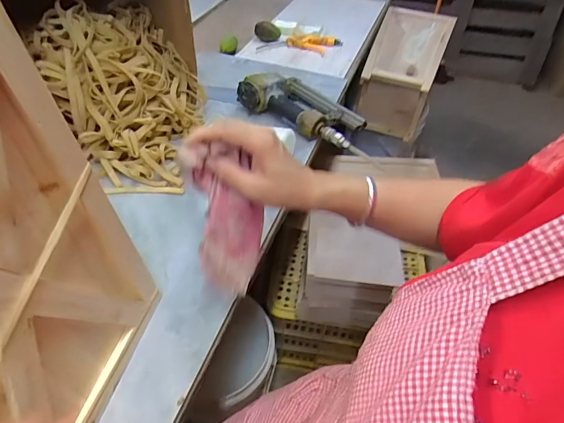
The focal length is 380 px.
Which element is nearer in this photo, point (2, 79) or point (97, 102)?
point (2, 79)

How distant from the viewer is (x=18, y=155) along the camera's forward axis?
268 millimetres

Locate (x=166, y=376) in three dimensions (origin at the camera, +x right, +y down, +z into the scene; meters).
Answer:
(-0.131, 0.188, 0.434)

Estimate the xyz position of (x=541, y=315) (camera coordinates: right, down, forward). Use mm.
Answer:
(134, 54, 198)

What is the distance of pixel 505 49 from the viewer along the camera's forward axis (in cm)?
216.5

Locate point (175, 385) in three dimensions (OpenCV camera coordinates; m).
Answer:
(-0.121, 0.196, 0.430)

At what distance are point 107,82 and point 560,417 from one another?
69.7 cm

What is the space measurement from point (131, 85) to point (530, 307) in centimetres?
65.6

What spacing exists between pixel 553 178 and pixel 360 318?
65.6 centimetres

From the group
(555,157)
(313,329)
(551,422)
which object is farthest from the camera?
(313,329)

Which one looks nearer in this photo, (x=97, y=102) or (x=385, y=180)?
(x=385, y=180)

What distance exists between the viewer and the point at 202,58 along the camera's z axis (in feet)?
2.95

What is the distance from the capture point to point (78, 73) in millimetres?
633

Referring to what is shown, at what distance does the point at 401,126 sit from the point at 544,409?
44.97 inches

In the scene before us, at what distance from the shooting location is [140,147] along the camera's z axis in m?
0.66

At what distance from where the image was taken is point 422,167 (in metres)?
1.31

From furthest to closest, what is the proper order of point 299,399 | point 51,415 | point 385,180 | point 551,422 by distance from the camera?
point 299,399 → point 385,180 → point 51,415 → point 551,422

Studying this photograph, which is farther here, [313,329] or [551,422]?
[313,329]

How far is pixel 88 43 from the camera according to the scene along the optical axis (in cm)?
62.5

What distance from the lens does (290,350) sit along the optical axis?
1.08 metres

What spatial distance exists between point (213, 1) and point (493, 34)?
5.508 feet

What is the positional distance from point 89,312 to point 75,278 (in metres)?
0.04

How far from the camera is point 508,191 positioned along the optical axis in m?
0.34
